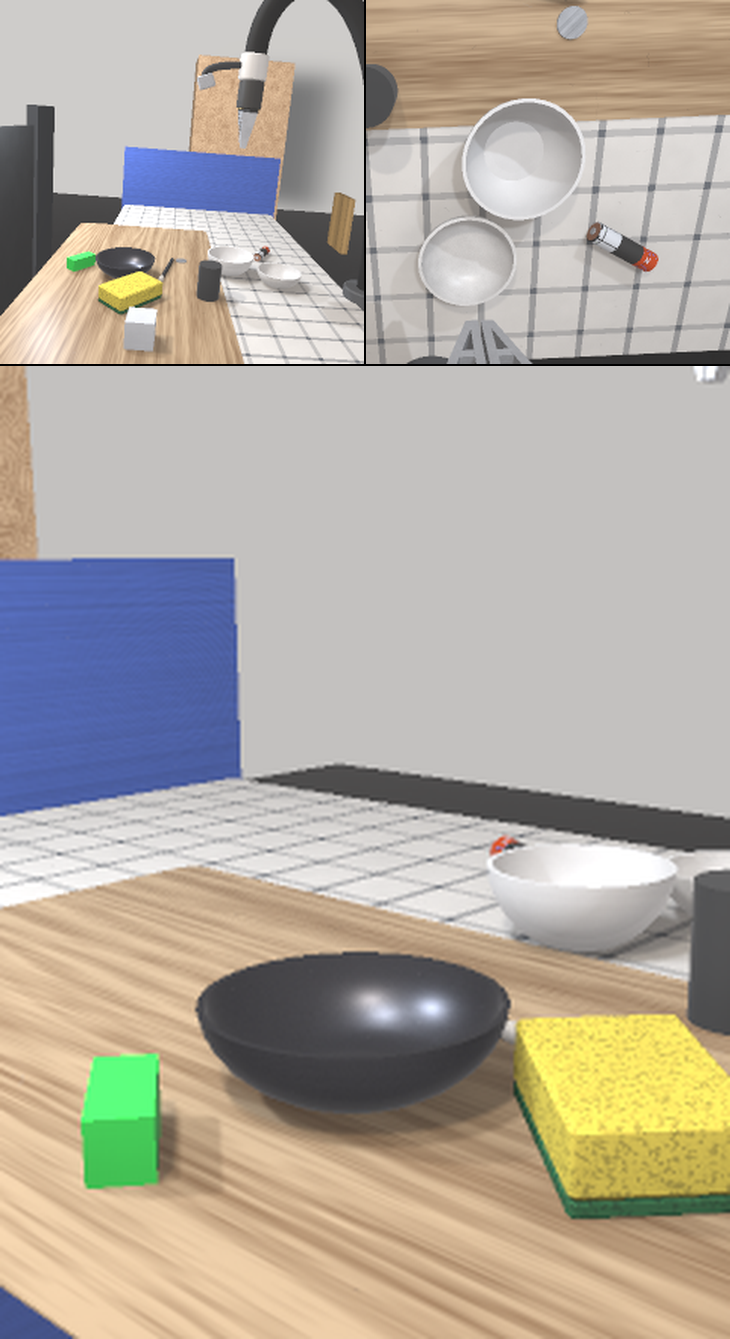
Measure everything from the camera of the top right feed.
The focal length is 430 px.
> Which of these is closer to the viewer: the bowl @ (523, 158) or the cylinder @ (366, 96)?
The cylinder
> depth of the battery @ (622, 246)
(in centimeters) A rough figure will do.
Roughly 44cm
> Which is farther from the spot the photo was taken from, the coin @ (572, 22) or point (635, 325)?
Point (635, 325)
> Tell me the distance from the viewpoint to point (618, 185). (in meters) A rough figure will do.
Roughly 0.44m
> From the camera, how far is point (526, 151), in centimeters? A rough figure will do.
Roughly 40cm
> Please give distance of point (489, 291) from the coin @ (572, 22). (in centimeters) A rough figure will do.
Roughly 25cm
